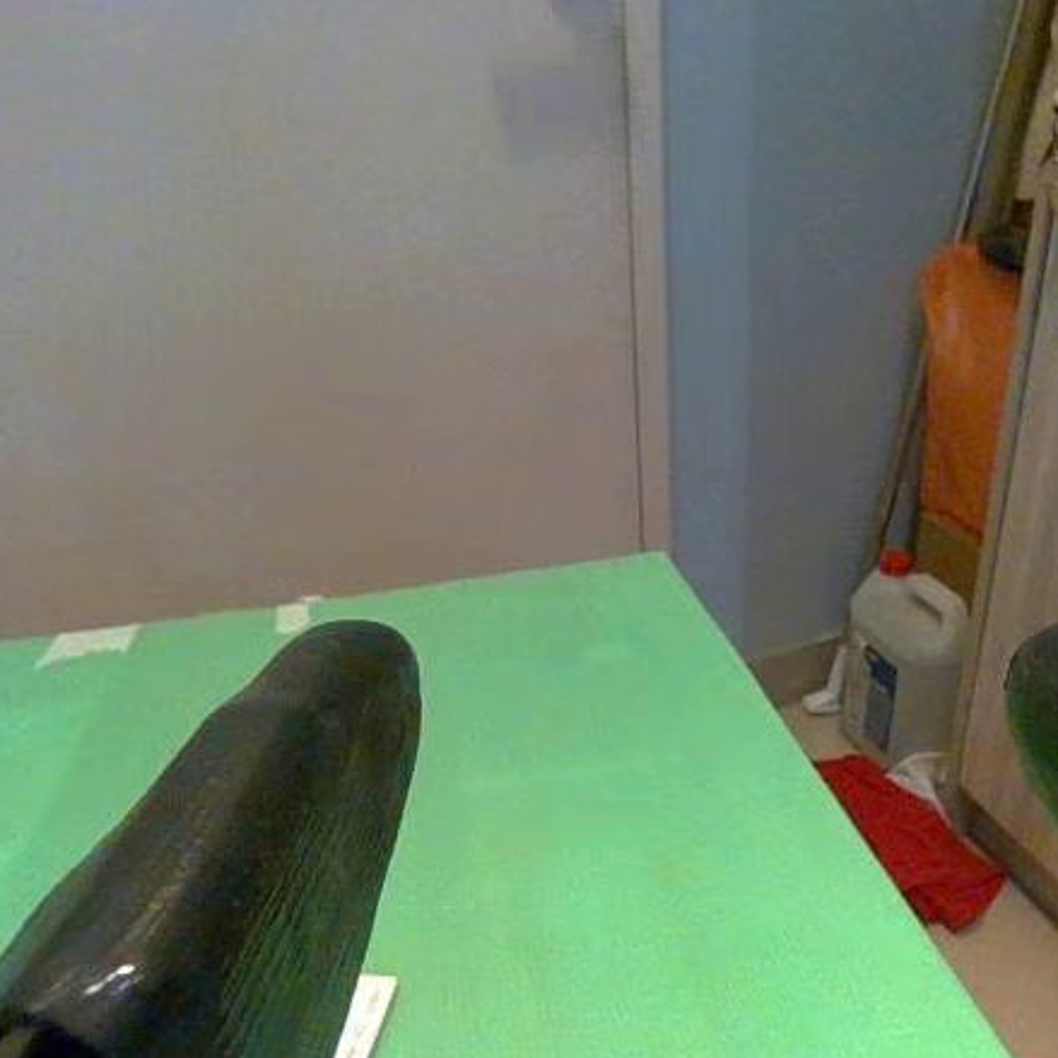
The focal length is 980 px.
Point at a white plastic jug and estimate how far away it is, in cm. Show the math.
Position in the image: (907, 615)
Edges: (894, 763), (913, 574)
Apparent size = √((913 − 894)² + (763 − 574)²) = 190 px
True size ≈ 21.7 cm
Depth = focal length × true size / apparent size = 980 × 21.7 / 190 = 111.9 cm
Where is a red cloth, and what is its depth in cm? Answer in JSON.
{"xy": [941, 873], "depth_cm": 100.1}
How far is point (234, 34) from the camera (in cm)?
78.5
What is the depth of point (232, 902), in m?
0.060
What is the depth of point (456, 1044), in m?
0.311
